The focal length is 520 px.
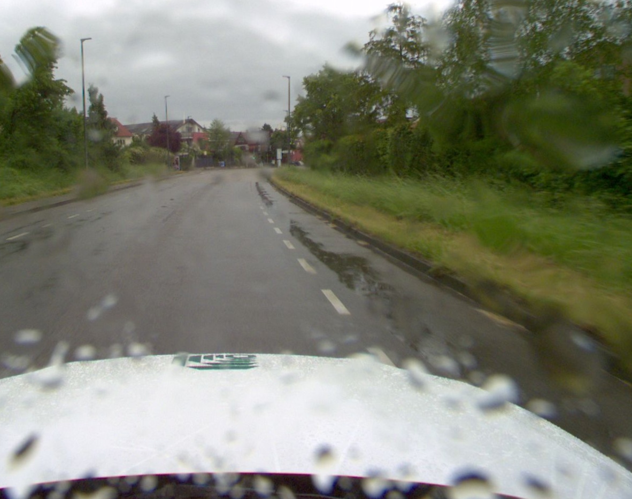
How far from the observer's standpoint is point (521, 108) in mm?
15430

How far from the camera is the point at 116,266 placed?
730 centimetres

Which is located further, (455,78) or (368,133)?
(368,133)

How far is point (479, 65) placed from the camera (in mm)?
15339

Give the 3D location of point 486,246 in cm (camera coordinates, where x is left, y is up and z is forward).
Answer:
(-218, 11, 775)

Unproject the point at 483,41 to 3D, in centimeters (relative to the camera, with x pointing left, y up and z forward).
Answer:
(-517, 660, 1715)

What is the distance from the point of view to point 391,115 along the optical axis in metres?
32.2

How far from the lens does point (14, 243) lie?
29.2 ft

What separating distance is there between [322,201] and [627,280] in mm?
11084

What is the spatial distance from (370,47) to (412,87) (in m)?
19.3

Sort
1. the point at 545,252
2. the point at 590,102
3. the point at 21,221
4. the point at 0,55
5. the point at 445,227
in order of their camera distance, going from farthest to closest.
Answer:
the point at 0,55
the point at 590,102
the point at 21,221
the point at 445,227
the point at 545,252

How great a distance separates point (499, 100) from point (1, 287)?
50.9ft

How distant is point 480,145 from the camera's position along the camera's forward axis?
54.3 ft

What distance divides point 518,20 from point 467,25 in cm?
148

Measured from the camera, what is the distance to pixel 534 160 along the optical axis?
13407mm

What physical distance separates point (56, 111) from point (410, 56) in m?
23.1

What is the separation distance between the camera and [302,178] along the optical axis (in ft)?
88.0

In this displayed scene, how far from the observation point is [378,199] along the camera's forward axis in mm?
12981

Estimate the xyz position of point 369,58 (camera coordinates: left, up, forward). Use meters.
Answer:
(-3.52, 12.99, 35.62)

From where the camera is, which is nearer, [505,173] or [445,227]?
[445,227]

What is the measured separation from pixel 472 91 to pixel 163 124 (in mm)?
61409

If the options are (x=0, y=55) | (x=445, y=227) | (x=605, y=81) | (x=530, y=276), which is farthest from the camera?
(x=0, y=55)

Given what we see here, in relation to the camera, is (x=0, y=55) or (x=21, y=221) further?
(x=0, y=55)
